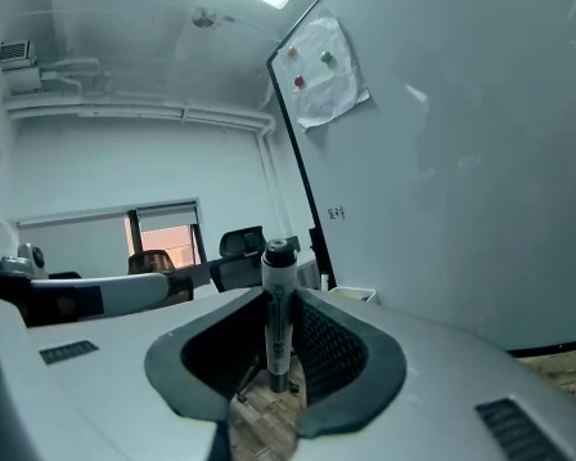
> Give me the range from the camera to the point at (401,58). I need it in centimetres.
Roughly 24.0 cm.
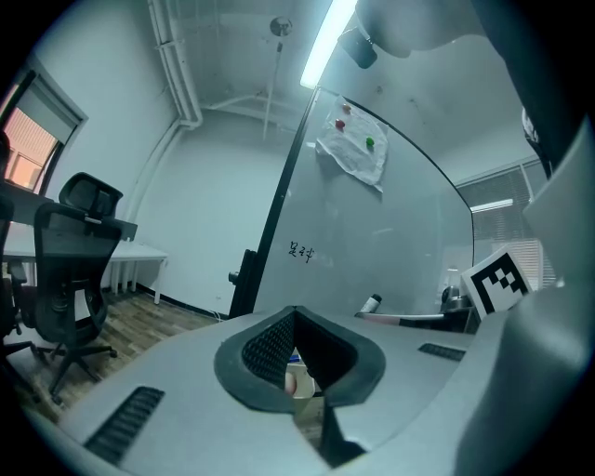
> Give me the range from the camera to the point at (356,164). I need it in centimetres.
Roughly 31.4 cm.
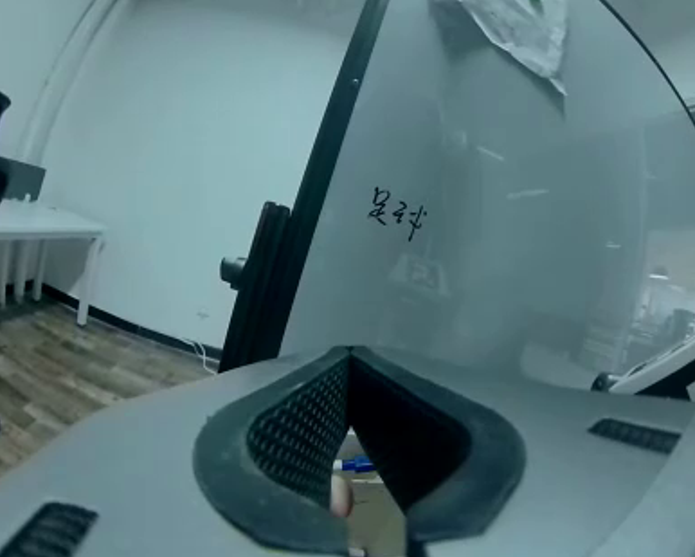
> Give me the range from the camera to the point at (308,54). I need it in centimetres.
Roughly 156.3 cm.
